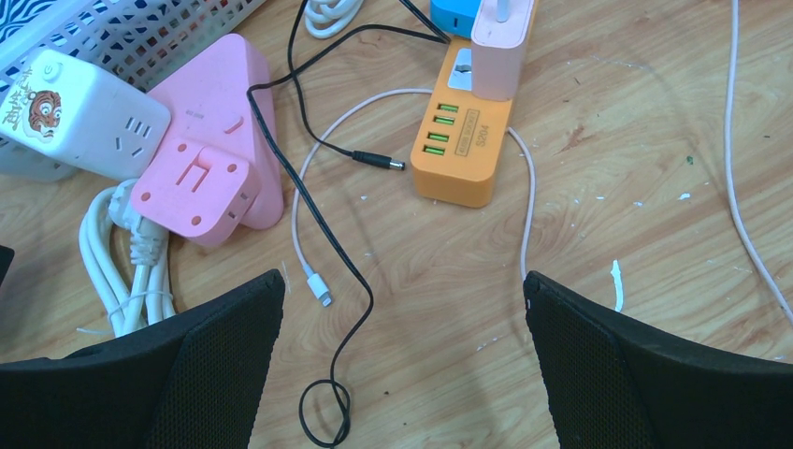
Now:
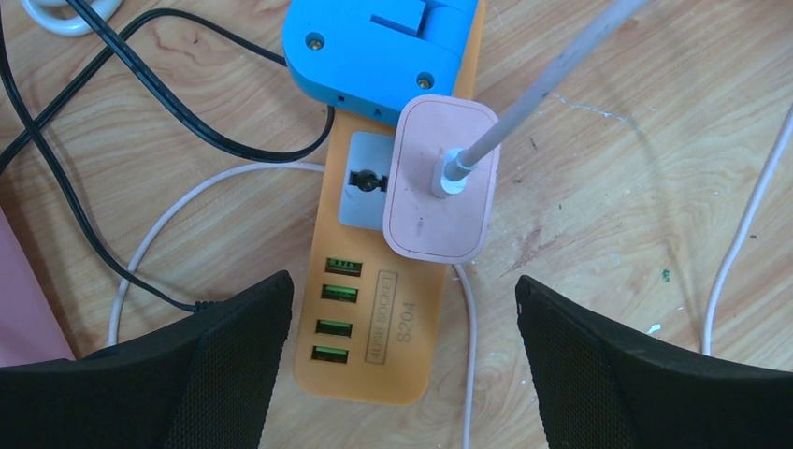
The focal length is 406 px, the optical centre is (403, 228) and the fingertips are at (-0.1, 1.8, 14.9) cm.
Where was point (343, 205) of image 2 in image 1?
[451, 79]
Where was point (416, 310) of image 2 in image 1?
[490, 129]
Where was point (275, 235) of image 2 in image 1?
[405, 127]
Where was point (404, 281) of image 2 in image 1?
[483, 115]
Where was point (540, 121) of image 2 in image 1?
[581, 69]
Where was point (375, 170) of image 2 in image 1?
[469, 64]
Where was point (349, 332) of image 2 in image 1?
[447, 139]
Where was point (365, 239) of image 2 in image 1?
[461, 94]
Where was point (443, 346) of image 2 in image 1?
[510, 196]
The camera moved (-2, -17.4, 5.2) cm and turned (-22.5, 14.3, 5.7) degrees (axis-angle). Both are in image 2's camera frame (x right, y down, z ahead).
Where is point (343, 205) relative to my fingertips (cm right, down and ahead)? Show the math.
Same point in image 1: (451, 79)
Lens distortion: small
With the camera's turn undone = (451, 79) rotated by (22.5, -14.3, -5.7) degrees = (318, -149)
Parallax in y = -149 - 205 = -354 px
Pixels from centre = -149 - 228 = -377 px
Depth = (focal length * move down - pixels from centre * move ahead) / parallax = (406 * (-17.4) - (-377) * 5.2) / (-354) = (-7064.4 - (-1960.4)) / (-354) = -5104 / (-354) = 14.4 cm
Right of the camera = (x - centre x) * depth / focal length = (343 - 403) * 14.4 / 406 = -2.1 cm
Down from the camera = (y - centre y) * depth / focal length = (205 - 228) * 14.4 / 406 = -0.8 cm
From the fingertips = (right, down, depth) - fingertips = (-2.1, -0.8, 14.4) - (-0.1, 1.8, 14.9) = (-2.0, -2.6, -0.5) cm
If I closed now, would that point be between the fingertips? no
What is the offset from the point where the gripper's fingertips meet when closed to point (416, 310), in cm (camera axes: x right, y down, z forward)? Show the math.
Same point in image 1: (490, 129)
Lens distortion: small
With the camera's turn undone = (490, 129) rotated by (22.5, -14.3, -5.7) degrees = (372, -70)
Parallax in y = -70 - 310 = -380 px
Pixels from centre = -70 - 228 = -298 px
Depth = (focal length * move down - pixels from centre * move ahead) / parallax = (406 * (-17.4) - (-298) * 5.2) / (-380) = (-7064.4 - (-1549.6)) / (-380) = -5514.8 / (-380) = 14.5 cm
Right of the camera = (x - centre x) * depth / focal length = (416 - 403) * 14.5 / 406 = 0.5 cm
Down from the camera = (y - centre y) * depth / focal length = (310 - 228) * 14.5 / 406 = 2.9 cm
From the fingertips = (right, down, depth) - fingertips = (0.5, 2.9, 14.5) - (-0.1, 1.8, 14.9) = (0.6, 1.1, -0.4) cm
If I closed now, would that point be between the fingertips? yes
